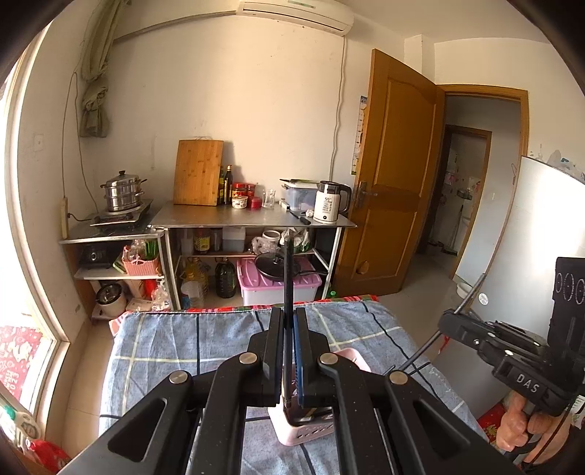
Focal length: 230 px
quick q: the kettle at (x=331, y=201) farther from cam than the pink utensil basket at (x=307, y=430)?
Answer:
yes
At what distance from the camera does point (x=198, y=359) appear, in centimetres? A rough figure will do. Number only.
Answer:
43
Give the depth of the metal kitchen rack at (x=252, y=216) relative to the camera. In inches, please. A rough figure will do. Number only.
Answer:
52
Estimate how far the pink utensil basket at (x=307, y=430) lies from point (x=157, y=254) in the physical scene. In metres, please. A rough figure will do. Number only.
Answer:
1.17
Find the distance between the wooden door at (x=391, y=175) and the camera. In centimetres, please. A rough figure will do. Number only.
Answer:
139
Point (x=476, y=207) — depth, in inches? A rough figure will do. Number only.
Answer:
79
